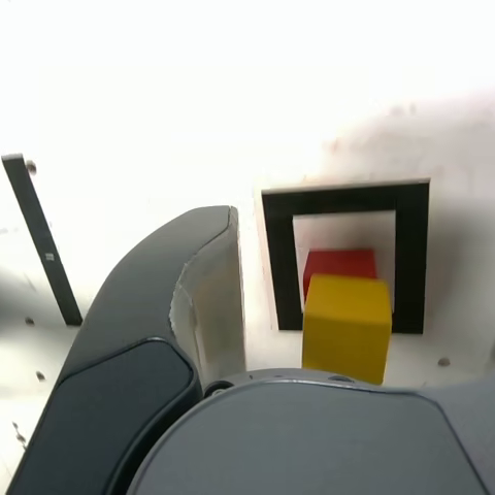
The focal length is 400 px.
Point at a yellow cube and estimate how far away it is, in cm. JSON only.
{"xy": [347, 322], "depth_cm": 18.9}
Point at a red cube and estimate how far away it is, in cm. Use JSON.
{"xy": [340, 267], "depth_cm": 23.7}
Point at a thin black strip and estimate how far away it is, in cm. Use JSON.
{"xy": [40, 237], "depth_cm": 31.8}
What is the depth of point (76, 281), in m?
0.327
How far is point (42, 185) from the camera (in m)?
0.296
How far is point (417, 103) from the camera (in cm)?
21.2
